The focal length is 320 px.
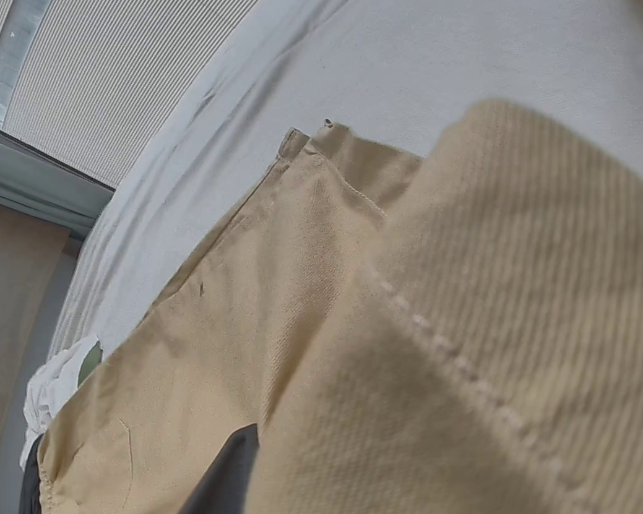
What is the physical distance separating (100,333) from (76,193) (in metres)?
0.918

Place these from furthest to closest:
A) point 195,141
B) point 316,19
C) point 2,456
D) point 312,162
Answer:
point 2,456 → point 195,141 → point 316,19 → point 312,162

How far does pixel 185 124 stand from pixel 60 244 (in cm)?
94.3

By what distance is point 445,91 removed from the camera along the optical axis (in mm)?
146

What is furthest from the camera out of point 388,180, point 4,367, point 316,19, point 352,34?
point 4,367

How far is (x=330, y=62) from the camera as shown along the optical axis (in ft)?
0.790

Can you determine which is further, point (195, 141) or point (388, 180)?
point (195, 141)

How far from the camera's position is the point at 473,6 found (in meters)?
0.154

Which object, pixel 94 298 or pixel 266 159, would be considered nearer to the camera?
pixel 266 159

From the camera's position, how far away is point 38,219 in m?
0.998

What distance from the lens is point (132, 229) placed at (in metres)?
0.490

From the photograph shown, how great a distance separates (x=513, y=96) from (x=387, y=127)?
6.4cm

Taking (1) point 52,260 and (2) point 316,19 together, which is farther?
(1) point 52,260

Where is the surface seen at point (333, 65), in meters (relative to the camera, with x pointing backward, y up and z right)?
(-0.236, 0.151, 0.013)

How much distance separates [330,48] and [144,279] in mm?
316

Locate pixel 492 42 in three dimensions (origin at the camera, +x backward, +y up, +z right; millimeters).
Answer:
(-136, 105, 88)

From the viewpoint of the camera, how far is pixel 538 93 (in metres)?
0.110

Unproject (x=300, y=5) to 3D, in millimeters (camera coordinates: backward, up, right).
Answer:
(-382, 350, -17)

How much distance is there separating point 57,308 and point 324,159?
125.2 centimetres

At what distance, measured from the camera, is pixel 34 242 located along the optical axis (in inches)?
36.95

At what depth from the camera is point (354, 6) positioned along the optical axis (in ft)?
0.852

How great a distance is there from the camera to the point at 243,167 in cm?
26.8

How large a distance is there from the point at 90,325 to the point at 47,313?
698 millimetres
